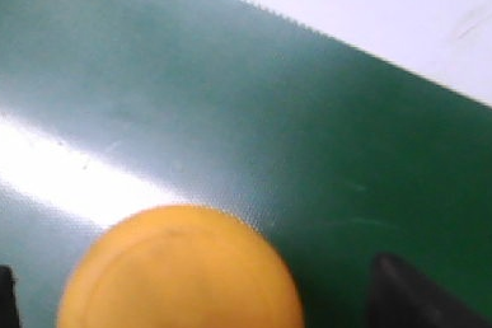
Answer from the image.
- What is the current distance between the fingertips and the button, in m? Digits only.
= 0.012
